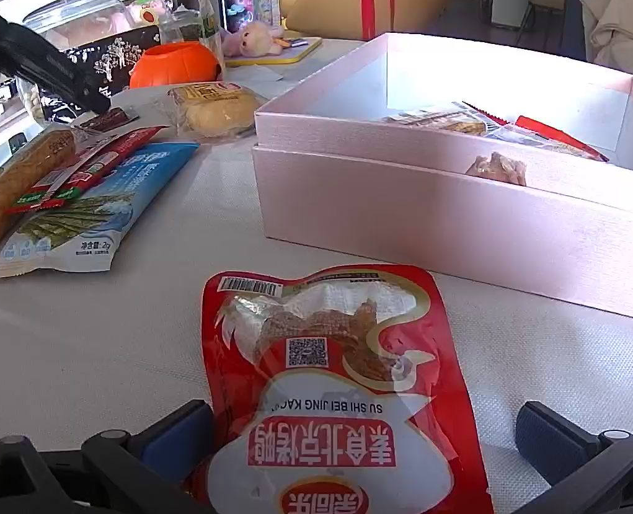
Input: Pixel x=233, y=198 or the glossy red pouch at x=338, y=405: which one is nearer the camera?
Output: The glossy red pouch at x=338, y=405.
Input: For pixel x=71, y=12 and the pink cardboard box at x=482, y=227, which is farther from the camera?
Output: Pixel x=71, y=12.
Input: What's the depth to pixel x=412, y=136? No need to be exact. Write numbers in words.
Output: Seventeen centimetres.
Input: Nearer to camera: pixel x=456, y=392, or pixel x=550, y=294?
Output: Pixel x=456, y=392.
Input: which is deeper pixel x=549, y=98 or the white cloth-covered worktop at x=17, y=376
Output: Pixel x=549, y=98.
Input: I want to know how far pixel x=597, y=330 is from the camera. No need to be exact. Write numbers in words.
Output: Seventeen centimetres.
